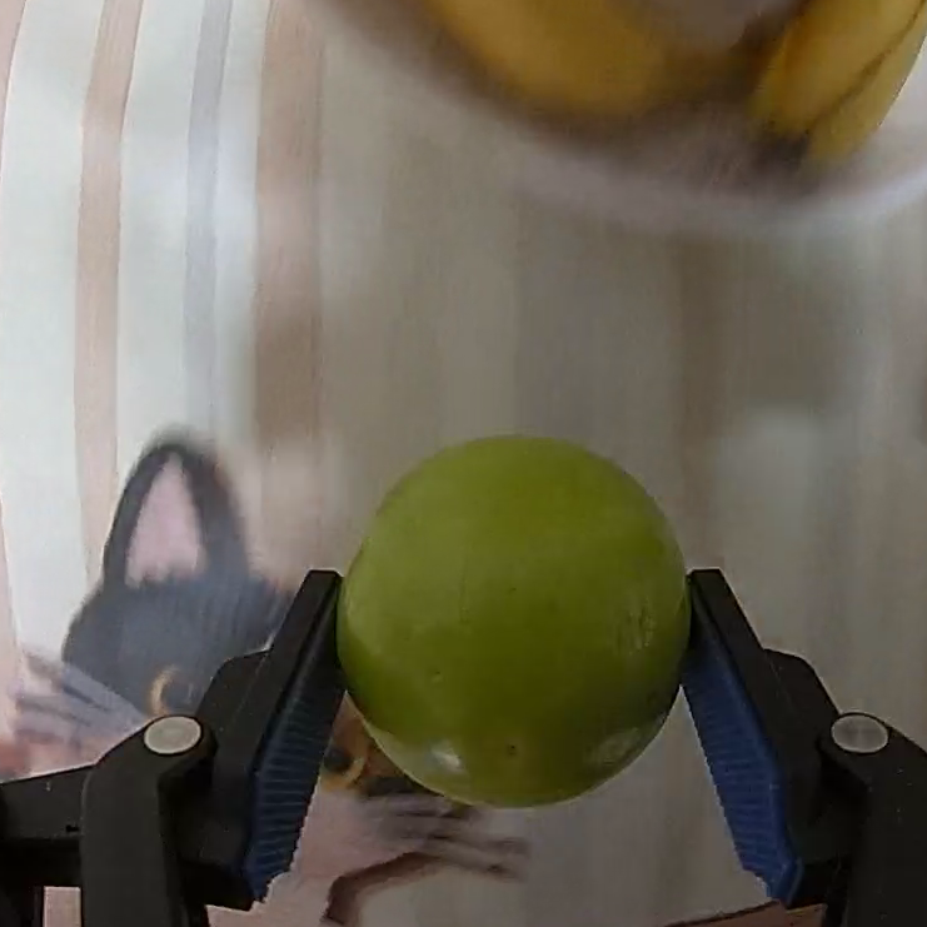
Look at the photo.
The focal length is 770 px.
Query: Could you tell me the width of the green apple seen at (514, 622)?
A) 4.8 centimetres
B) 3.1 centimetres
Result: A
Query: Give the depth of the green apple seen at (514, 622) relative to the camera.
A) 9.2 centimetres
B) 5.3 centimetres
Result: A
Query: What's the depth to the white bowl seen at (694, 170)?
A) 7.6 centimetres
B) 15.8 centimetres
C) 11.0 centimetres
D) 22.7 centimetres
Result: B
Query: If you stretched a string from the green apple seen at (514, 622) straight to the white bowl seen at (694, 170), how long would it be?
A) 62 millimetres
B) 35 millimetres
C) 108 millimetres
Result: C
